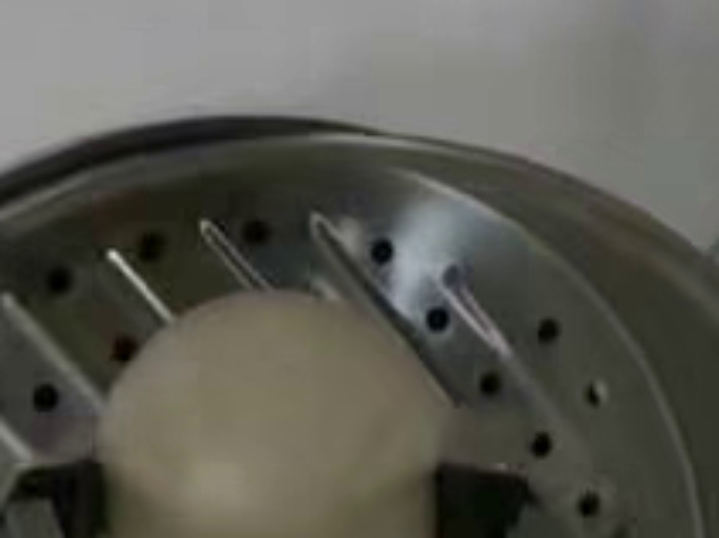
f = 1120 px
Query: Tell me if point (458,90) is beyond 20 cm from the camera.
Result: yep
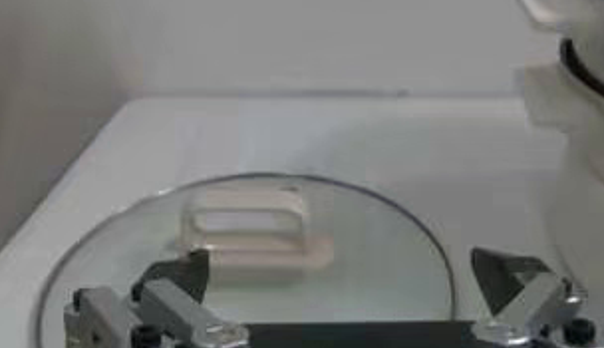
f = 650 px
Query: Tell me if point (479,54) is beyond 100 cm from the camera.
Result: nope
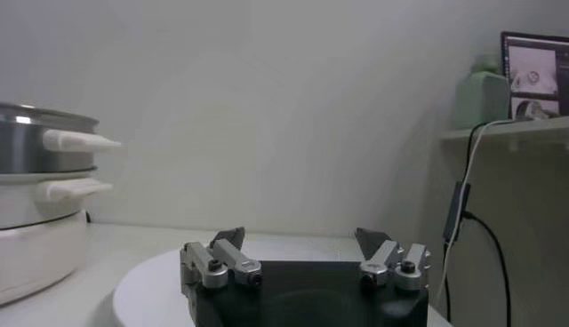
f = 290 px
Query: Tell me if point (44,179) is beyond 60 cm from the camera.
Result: nope
